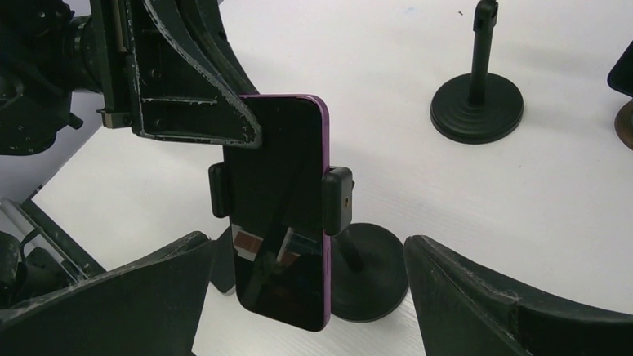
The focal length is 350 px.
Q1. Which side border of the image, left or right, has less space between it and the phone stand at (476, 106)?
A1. Right

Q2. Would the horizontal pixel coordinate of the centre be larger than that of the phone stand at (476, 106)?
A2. No

